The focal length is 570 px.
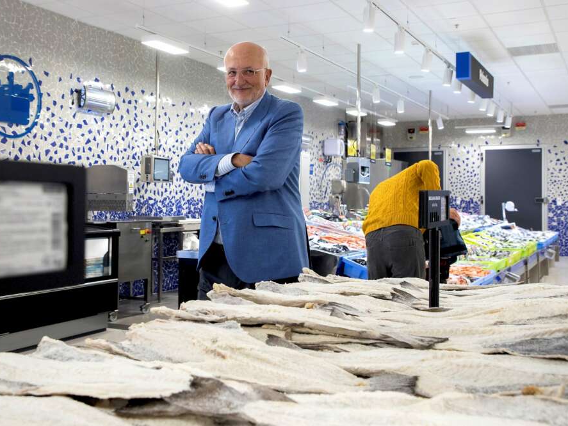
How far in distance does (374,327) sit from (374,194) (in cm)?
308

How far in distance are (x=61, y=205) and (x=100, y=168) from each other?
666 centimetres

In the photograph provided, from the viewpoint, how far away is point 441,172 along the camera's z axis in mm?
15785

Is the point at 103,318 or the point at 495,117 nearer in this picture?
the point at 103,318

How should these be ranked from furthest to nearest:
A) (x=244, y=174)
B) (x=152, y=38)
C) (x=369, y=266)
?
(x=152, y=38)
(x=369, y=266)
(x=244, y=174)

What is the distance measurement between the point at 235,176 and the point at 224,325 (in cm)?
99

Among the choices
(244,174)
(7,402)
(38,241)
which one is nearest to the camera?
(38,241)

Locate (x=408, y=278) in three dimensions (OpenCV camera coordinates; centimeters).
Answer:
(51, 27, 235)

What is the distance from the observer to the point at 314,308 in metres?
1.55

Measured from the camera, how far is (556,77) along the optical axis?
10348mm

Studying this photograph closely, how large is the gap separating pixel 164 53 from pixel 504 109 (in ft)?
29.2

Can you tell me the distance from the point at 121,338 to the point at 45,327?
71cm

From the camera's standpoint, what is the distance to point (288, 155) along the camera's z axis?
2.27 meters

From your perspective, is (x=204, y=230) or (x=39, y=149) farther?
(x=39, y=149)

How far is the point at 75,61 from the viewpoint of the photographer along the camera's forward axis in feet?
22.6

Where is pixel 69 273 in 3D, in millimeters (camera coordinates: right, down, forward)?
(-163, 46, 436)

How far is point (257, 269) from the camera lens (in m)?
2.25

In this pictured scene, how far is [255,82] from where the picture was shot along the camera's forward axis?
2.30 meters

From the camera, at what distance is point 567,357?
3.63ft

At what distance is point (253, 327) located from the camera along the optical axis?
136 centimetres

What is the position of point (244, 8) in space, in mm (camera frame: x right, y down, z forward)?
(-454, -2344, 6541)

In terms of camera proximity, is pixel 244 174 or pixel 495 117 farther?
pixel 495 117

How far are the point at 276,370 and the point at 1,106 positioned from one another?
595 cm
